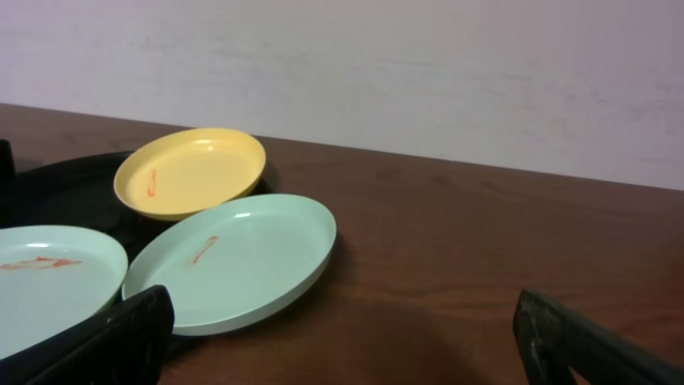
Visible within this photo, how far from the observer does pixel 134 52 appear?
56.6 centimetres

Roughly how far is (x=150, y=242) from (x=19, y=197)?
0.194 m

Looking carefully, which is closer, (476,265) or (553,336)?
(553,336)

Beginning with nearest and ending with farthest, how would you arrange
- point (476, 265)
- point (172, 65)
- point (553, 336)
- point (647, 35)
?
point (553, 336) < point (476, 265) < point (647, 35) < point (172, 65)

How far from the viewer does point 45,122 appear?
0.591 metres

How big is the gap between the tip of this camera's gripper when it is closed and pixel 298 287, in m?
0.159

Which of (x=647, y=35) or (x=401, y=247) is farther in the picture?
(x=647, y=35)

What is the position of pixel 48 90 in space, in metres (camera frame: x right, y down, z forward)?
(-0.528, -0.183, 0.625)

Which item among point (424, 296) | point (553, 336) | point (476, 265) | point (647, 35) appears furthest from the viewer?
point (647, 35)

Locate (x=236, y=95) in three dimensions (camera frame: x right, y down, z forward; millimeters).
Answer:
(-169, -158, 573)

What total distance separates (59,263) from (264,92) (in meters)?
0.361

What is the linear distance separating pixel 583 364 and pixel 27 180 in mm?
565

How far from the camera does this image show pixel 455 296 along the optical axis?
0.325 metres

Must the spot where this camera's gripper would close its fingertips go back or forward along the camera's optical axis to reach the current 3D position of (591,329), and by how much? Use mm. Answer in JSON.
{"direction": "back", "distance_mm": 25}

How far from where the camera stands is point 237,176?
431mm

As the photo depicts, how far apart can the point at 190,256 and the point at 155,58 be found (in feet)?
1.304

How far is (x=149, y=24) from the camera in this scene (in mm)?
541

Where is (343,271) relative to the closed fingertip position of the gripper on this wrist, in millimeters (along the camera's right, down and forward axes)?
(5, 44, 249)

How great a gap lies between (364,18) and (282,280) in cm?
38.6

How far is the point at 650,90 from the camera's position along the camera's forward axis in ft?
1.566

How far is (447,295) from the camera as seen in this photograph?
326 mm

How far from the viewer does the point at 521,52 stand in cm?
47.9

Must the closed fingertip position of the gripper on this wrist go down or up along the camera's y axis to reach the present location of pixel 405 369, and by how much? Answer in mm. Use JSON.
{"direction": "down", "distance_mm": 100}

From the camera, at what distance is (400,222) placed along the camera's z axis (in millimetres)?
419

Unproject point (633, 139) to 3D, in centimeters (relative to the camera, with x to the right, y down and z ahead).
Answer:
(43.8, -7.7, 51.1)

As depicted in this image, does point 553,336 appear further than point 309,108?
No

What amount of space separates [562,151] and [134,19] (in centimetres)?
70.1
